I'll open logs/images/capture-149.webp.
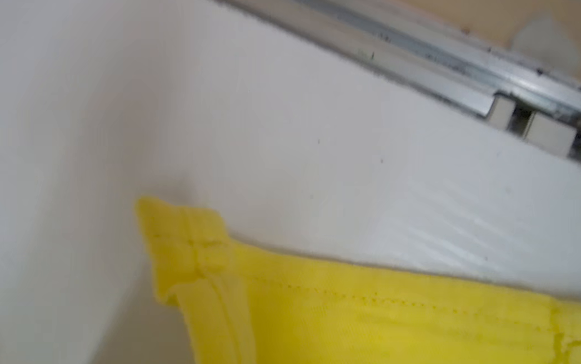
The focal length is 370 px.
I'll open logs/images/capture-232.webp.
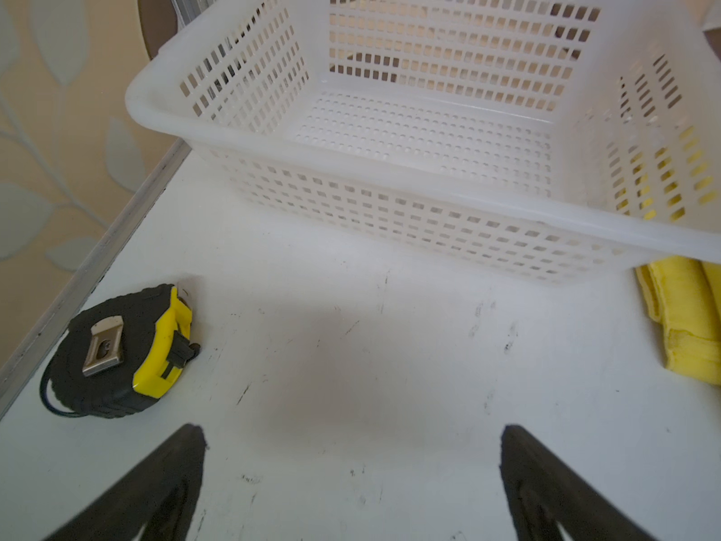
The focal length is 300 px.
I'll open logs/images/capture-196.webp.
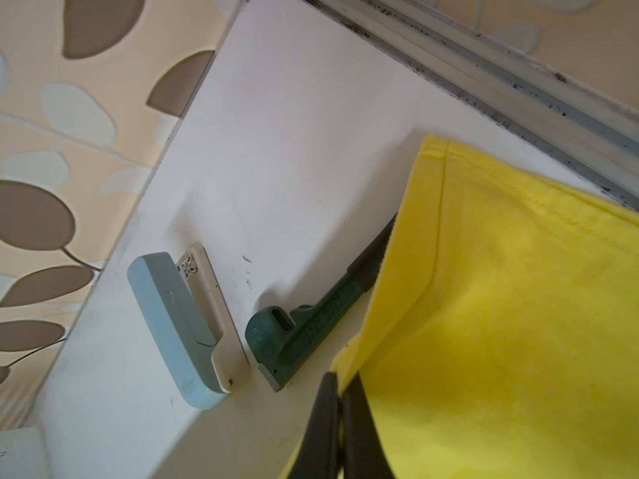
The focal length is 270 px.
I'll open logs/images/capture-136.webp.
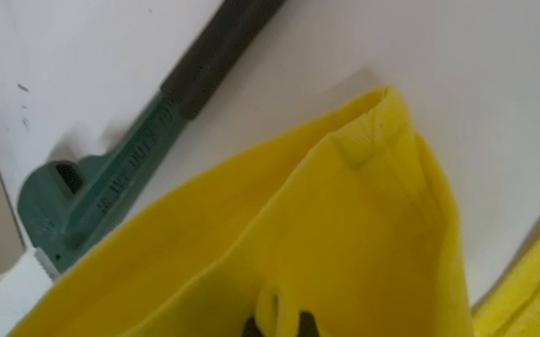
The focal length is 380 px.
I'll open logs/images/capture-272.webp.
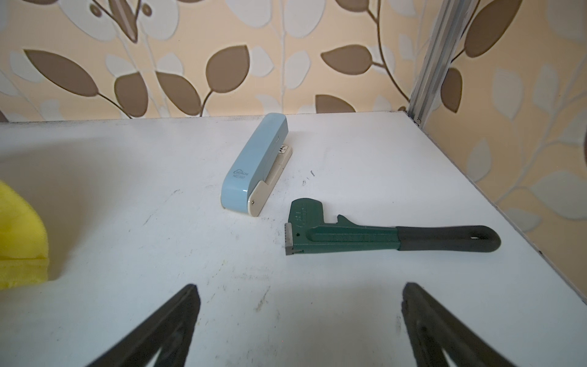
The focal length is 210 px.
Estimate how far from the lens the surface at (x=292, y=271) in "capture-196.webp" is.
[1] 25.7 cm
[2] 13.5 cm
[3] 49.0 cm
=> 1
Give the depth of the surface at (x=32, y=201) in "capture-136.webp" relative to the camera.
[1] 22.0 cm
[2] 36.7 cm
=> 1
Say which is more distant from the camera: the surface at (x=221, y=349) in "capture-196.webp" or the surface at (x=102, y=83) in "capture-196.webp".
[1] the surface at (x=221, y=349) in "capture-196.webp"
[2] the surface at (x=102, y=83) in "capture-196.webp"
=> 2
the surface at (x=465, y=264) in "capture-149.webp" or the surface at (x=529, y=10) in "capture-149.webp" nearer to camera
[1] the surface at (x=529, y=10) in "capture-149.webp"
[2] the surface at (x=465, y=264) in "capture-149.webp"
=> 2
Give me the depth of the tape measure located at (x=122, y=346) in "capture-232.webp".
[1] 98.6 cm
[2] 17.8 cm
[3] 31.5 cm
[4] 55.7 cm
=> 2
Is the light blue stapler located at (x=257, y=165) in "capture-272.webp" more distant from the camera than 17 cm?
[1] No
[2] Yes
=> 2
